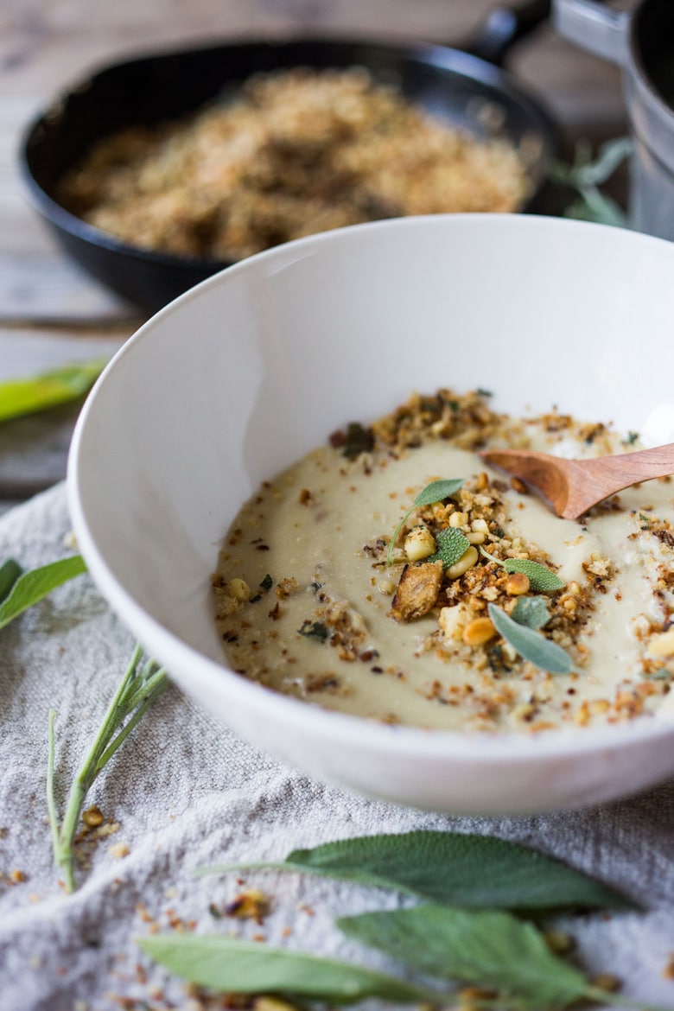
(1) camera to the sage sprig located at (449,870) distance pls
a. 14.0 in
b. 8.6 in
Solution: a
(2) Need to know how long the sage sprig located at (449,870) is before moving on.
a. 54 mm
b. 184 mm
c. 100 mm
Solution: c
